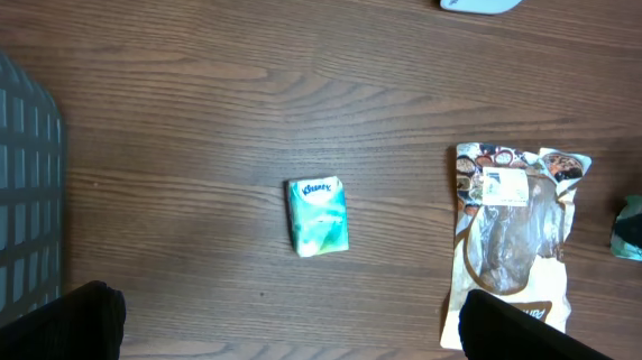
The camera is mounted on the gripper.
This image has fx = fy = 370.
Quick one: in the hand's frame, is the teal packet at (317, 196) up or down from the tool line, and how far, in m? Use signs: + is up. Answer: -0.105
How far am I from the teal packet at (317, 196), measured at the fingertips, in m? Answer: 0.264
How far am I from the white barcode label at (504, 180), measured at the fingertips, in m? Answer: 0.401
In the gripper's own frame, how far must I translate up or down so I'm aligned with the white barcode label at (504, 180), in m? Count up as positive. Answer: -0.114
